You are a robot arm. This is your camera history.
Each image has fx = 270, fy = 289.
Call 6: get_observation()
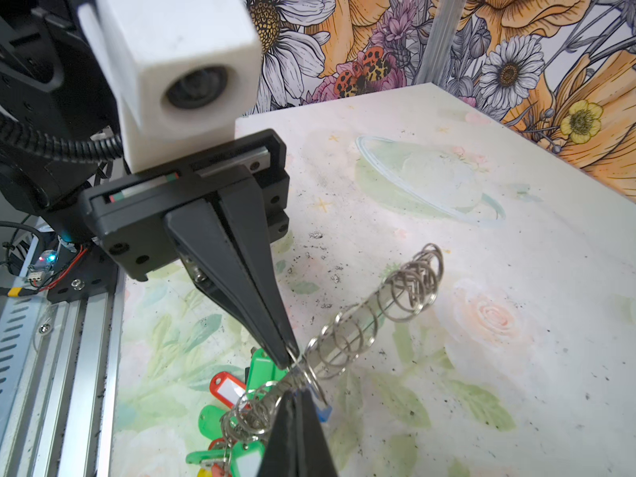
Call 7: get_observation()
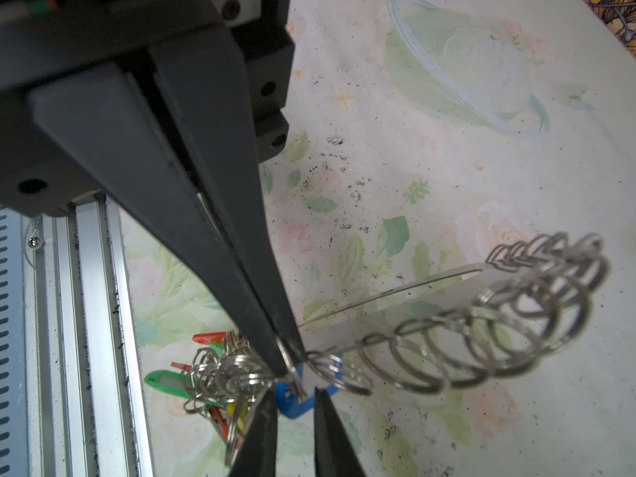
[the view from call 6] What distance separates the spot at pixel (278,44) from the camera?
Approximately 58.0 cm.
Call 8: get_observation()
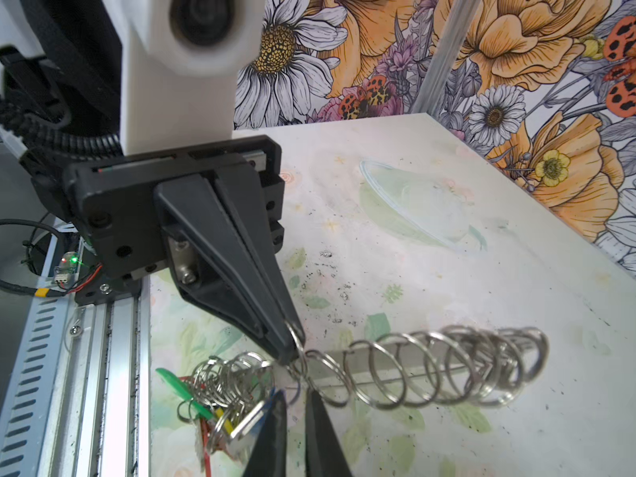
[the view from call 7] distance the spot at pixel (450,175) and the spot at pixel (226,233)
roughly 31.6 cm
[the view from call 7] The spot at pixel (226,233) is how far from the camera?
Close to 6.6 cm.
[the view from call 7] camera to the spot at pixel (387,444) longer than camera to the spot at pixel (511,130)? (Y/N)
N
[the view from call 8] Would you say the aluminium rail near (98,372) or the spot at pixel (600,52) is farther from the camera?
The spot at pixel (600,52) is the farther one.
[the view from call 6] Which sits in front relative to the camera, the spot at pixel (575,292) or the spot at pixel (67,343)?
Looks like the spot at pixel (67,343).
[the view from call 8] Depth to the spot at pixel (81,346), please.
26.8 cm or so.
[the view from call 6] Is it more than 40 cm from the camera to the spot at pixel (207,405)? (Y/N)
N
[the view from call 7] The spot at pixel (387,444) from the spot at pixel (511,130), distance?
I'd say 36.2 cm.
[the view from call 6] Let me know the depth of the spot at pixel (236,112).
About 9.6 cm from the camera.
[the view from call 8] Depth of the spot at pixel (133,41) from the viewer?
8.5 cm or so.
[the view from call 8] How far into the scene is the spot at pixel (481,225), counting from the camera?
The depth is 50.1 cm.
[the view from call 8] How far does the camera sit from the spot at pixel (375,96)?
Approximately 75.4 cm.
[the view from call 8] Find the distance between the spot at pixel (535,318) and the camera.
38.8 cm or so.
